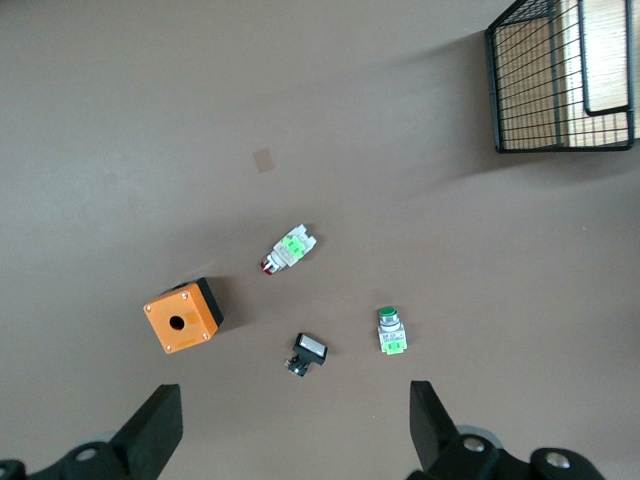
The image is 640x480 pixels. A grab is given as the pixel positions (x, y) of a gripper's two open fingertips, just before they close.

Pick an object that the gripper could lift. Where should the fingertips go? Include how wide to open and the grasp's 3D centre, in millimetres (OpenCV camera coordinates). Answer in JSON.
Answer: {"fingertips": [[289, 339], [330, 354]], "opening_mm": 66, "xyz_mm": [-20, 156, 591]}

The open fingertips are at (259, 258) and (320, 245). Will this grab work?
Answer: Yes

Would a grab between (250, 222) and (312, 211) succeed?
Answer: No

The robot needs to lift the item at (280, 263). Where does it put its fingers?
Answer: [[275, 234], [300, 264]]

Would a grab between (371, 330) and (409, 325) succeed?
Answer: Yes

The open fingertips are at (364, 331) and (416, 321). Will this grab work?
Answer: Yes

